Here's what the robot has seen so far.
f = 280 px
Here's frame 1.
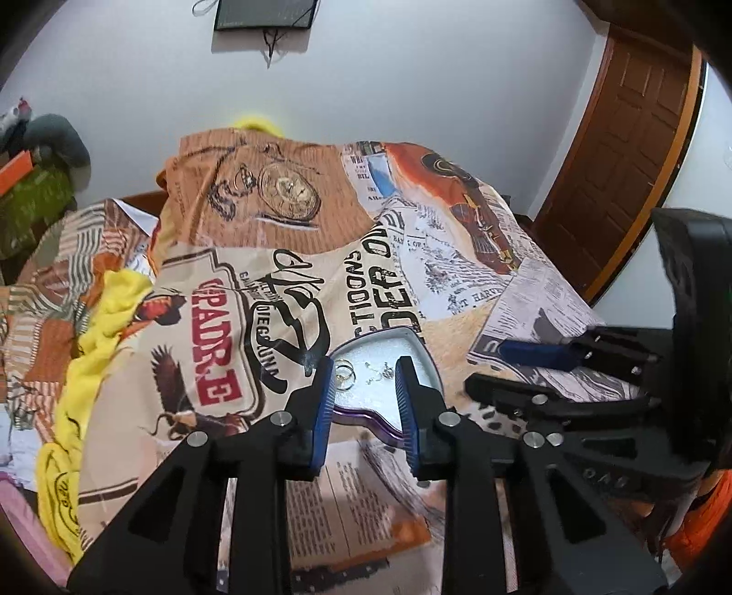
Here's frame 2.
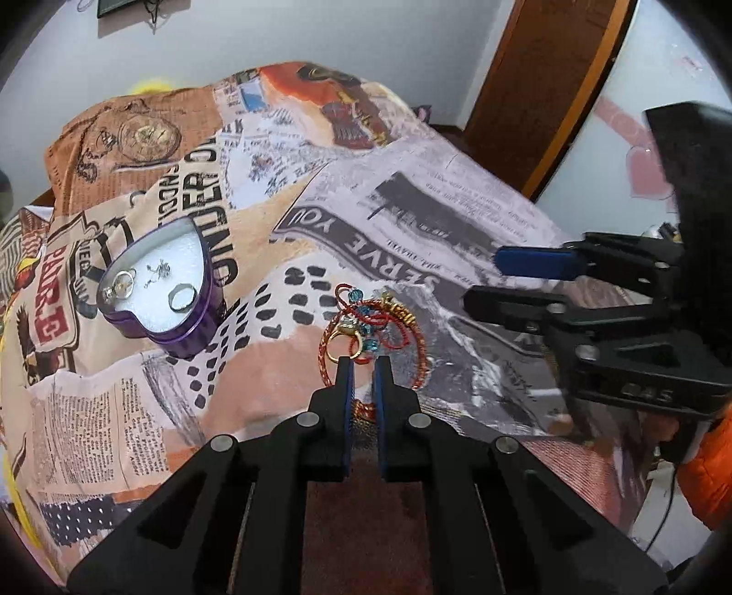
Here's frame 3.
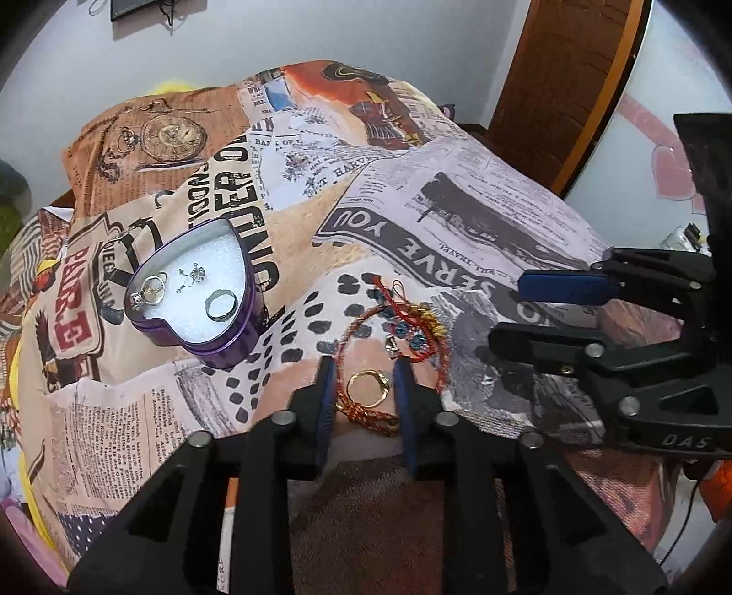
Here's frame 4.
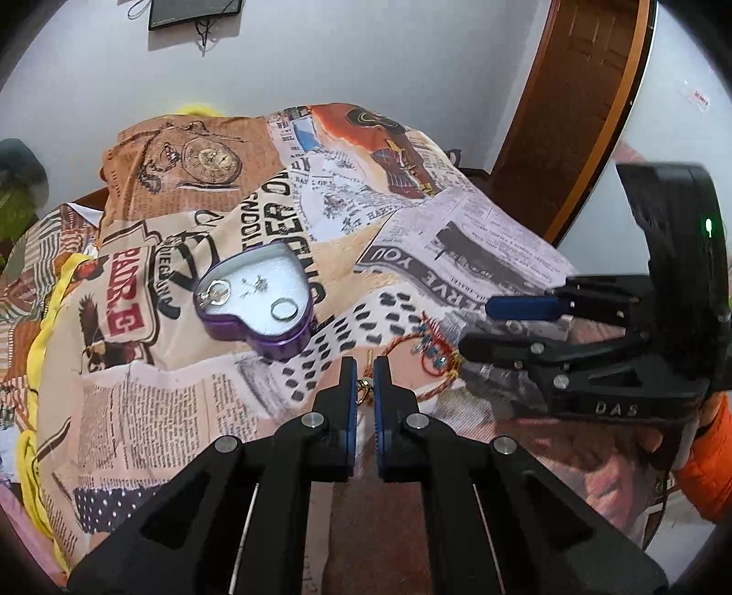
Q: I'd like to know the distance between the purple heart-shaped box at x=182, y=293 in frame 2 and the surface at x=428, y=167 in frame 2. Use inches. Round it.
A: 11
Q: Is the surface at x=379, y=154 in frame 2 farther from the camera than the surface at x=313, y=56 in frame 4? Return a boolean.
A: False
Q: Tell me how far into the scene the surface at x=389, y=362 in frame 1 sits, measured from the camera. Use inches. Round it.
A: 9
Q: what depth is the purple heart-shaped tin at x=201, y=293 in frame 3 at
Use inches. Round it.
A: 6
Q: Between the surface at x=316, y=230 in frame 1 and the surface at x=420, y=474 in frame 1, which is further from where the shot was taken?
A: surface at x=316, y=230 in frame 1
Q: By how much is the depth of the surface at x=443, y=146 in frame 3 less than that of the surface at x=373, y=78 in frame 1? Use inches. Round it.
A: 28
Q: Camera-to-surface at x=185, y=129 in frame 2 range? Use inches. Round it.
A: 15
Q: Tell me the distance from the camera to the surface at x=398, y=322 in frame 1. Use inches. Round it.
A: 11
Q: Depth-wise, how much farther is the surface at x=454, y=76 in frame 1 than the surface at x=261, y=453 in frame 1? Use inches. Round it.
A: 40
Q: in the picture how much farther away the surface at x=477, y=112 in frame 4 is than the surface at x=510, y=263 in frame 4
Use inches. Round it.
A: 50
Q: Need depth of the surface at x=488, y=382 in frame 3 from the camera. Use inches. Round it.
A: 5
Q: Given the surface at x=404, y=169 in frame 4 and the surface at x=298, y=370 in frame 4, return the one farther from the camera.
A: surface at x=404, y=169 in frame 4
